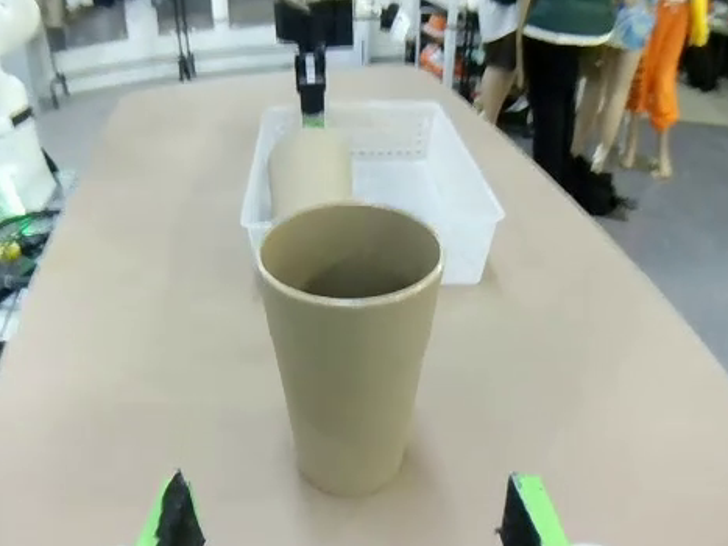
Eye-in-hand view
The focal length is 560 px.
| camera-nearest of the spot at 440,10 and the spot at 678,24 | the spot at 678,24 |
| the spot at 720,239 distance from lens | 7.3 feet |
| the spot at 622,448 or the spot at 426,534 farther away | the spot at 622,448 |
